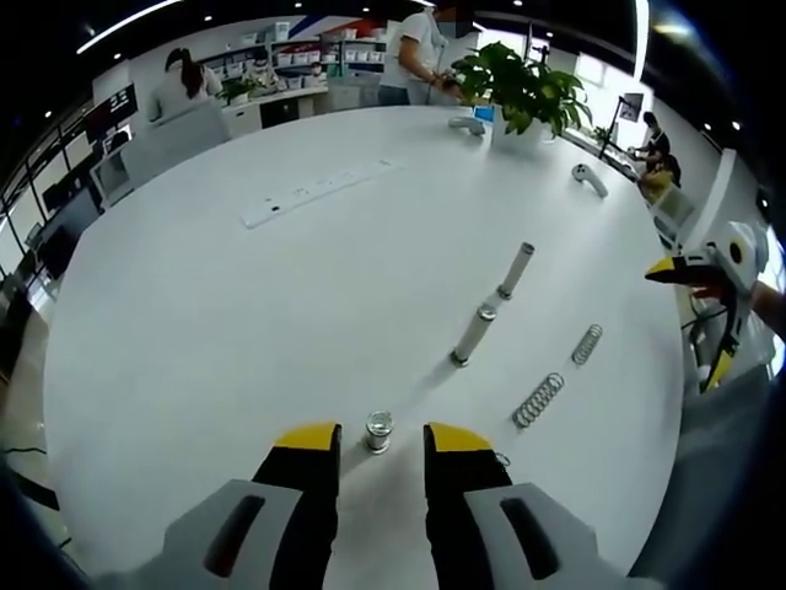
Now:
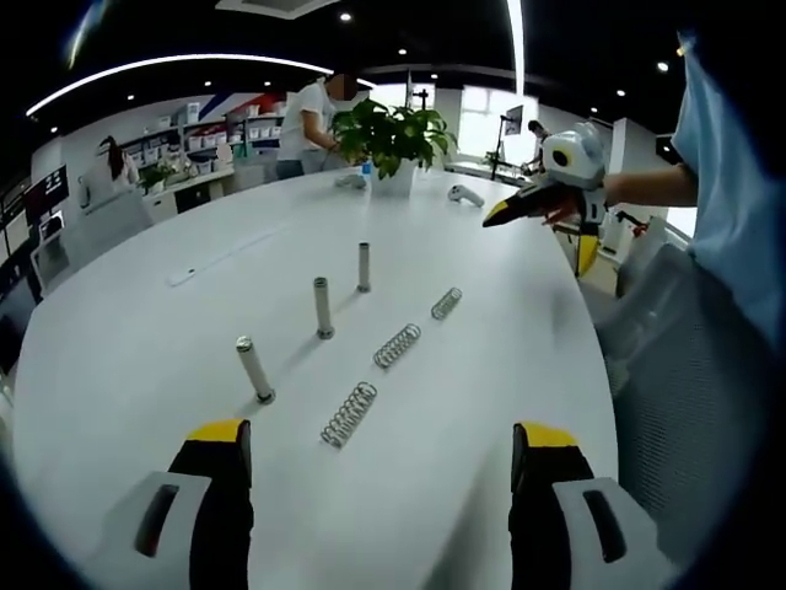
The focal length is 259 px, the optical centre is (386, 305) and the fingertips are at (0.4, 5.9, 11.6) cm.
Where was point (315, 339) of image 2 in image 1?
[447, 363]
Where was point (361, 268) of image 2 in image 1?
[513, 271]
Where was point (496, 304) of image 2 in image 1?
[628, 348]
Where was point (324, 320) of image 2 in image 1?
[466, 346]
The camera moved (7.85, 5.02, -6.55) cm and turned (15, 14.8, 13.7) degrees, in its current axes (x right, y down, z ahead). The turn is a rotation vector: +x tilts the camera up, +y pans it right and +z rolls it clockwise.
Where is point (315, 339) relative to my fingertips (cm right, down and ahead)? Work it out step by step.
Same point in image 1: (447, 363)
Lens distortion: small
Corrected for the turn = (447, 363) rotated by (-15, -14.8, -13.7) degrees = (403, 427)
Shift in x = 403 - 315 = 88 px
Pixels from centre = 403 - 386 = 17 px
Depth = (focal length * move right - pixels from centre * move ahead) / shift = (259 * 7.85 - 17 * (-6.55)) / 88 = (2033.15 - (-111.35)) / 88 = 2144.5 / 88 = 24.4 cm
Right of the camera ~ -7.0 cm
Down from the camera ~ 3.4 cm
From the fingertips = (right, down, depth) - fingertips = (-7.0, 3.4, 24.4) - (0.4, 5.9, 11.6) = (-7.4, -2.5, 12.8) cm
Between the fingers? no
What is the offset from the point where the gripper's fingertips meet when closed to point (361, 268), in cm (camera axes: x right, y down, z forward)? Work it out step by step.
Same point in image 1: (513, 271)
Lens distortion: too large to triangulate
Estimated depth ~ 29.0 cm
Right of the camera = (x - centre x) * depth / focal length = (361 - 386) * 29.0 / 259 = -2.8 cm
Down from the camera = (y - centre y) * depth / focal length = (268 - 305) * 29.0 / 259 = -4.1 cm
From the fingertips = (right, down, depth) - fingertips = (-2.8, -4.1, 29.0) - (0.4, 5.9, 11.6) = (-3.2, -10.0, 17.4) cm
Between the fingers? no
